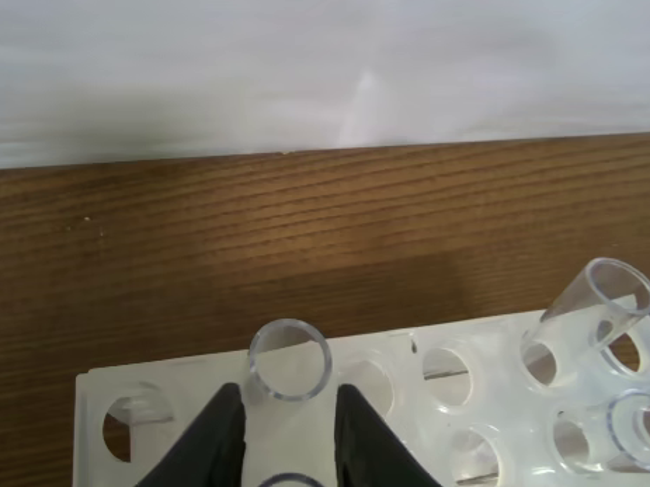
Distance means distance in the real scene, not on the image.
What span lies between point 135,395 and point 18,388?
112 mm

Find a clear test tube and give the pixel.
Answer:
(291, 358)

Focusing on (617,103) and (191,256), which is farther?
(617,103)

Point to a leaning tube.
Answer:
(594,316)

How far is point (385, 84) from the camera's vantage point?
253 millimetres

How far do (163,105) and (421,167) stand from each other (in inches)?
6.37

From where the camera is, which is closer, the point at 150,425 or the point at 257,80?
the point at 150,425

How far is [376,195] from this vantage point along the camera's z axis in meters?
0.279

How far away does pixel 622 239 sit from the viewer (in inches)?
11.84

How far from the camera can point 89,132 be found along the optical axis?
230 millimetres

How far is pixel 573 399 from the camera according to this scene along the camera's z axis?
0.423 feet

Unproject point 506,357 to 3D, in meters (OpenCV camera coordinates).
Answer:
(0.052, 0.033, 0.135)

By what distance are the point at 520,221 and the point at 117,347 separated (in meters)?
0.242

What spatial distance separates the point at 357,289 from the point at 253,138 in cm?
10.6

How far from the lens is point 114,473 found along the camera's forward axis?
108mm

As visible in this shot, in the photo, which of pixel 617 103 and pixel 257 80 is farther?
pixel 617 103

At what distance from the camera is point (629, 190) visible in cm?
32.5

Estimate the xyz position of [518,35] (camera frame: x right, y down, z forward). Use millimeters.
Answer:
(100, -108, 245)

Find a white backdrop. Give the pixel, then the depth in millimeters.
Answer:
(266, 61), 219 millimeters

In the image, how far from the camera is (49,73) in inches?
7.68
